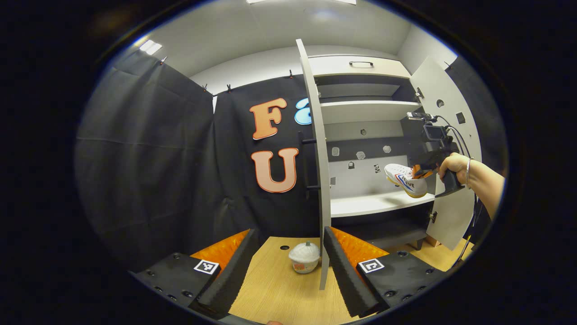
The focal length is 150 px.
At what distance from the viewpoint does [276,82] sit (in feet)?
3.024

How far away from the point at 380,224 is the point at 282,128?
0.832m

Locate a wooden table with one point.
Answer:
[270,289]

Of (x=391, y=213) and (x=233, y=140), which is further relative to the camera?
(x=233, y=140)

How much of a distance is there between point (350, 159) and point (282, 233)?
691 mm

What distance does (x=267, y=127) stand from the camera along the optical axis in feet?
2.863

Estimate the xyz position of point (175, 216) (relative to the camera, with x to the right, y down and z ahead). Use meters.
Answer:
(-0.567, 0.295, 0.516)

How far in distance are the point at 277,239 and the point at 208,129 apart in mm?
995

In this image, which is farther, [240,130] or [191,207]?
[240,130]

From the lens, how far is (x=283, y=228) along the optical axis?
0.869 meters

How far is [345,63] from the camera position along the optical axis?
44.2cm

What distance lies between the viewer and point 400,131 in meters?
0.649

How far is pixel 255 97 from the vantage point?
0.930m

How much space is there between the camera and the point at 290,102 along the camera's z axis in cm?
85.4

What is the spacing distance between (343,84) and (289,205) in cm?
81.4

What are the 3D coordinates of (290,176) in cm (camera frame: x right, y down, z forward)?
(1.3, 7.9, 82.7)

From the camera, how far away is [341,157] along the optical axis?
732 millimetres
